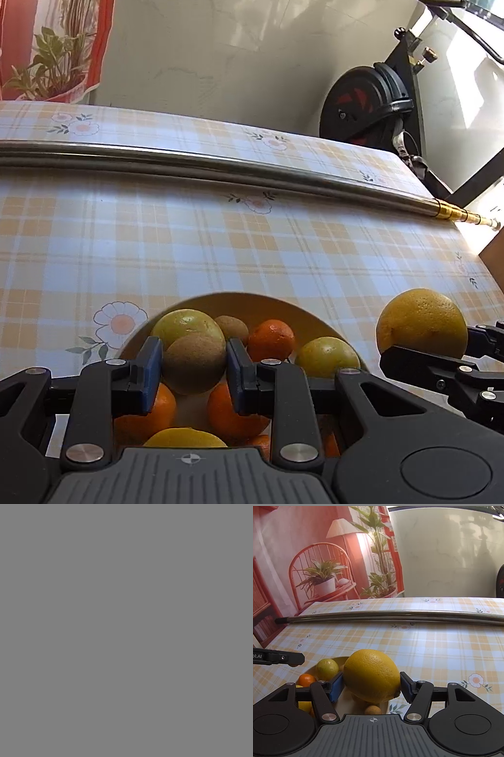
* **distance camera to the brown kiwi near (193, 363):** 0.13 m
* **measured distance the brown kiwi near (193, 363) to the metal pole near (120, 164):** 0.27 m
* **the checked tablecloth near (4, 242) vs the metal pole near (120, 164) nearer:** the checked tablecloth
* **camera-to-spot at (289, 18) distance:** 1.27 m
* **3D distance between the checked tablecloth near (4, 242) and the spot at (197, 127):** 0.31 m
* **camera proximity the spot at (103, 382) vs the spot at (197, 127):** the spot at (103, 382)
